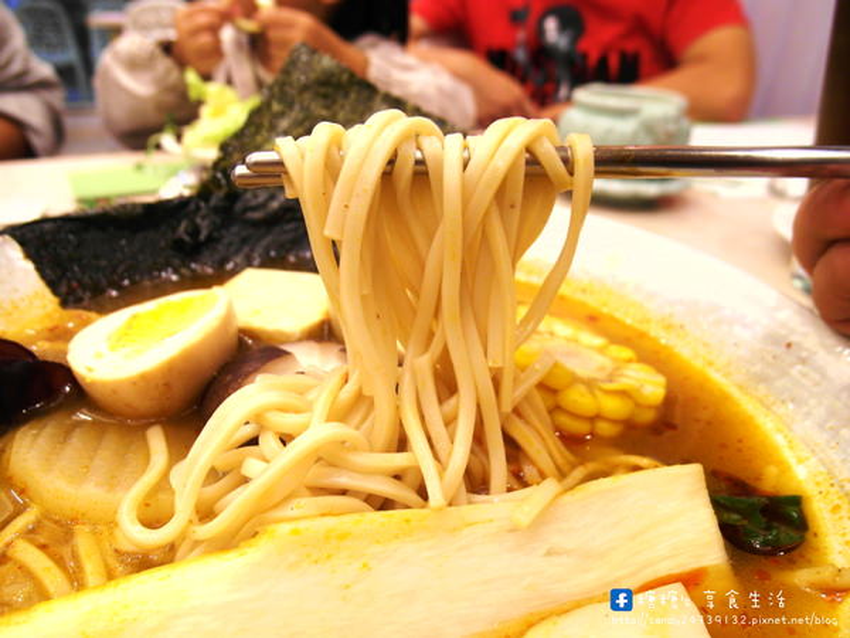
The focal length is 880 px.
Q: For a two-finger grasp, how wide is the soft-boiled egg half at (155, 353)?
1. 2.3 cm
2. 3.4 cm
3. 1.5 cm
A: 2. 3.4 cm
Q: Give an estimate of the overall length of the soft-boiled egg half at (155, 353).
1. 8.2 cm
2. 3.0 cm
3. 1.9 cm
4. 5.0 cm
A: 4. 5.0 cm
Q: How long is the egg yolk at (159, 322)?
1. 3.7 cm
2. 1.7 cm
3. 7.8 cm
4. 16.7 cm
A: 1. 3.7 cm
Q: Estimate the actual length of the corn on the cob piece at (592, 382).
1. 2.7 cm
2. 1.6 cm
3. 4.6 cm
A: 3. 4.6 cm
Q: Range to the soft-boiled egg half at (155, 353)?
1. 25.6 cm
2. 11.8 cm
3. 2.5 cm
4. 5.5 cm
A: 1. 25.6 cm
